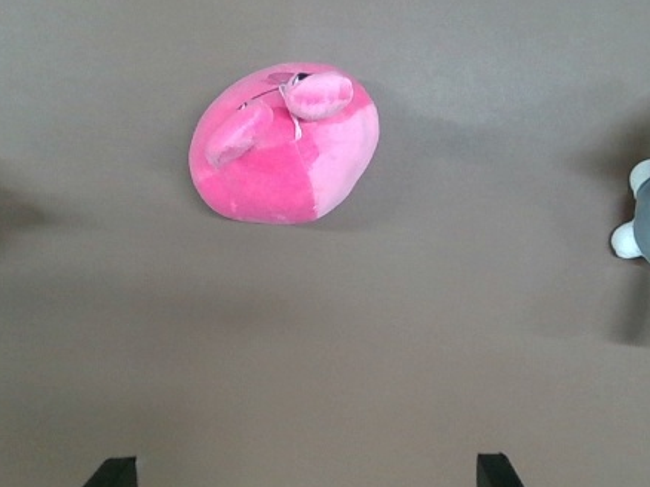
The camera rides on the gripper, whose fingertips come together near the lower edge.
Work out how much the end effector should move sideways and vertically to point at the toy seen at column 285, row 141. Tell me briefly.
3.6 centimetres to the left and 11.6 centimetres up, roughly.
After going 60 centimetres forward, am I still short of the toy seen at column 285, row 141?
No
